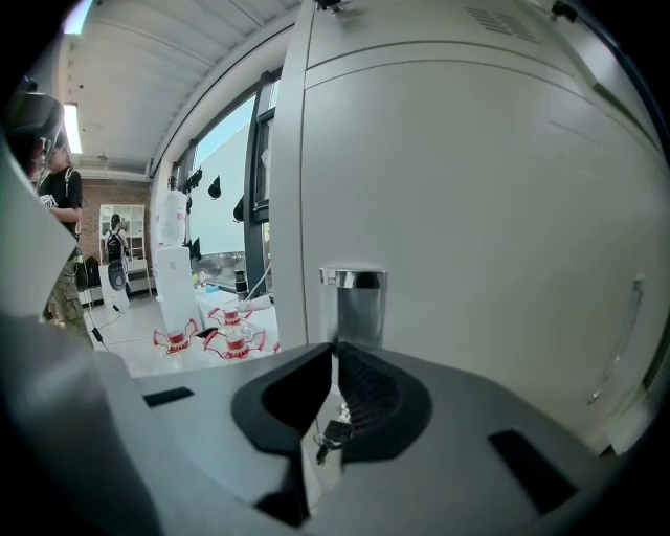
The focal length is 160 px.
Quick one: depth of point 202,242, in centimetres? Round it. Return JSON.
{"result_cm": 158}
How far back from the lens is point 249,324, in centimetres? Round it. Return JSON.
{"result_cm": 62}
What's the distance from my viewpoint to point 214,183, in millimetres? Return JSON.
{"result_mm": 1294}
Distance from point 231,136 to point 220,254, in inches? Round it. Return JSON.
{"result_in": 49}
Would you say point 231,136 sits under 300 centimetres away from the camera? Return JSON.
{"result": true}
